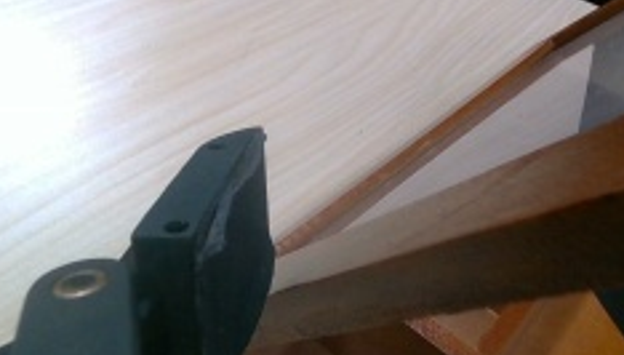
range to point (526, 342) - 0.239 m
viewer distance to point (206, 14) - 0.419 m
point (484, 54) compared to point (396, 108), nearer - Point (396, 108)
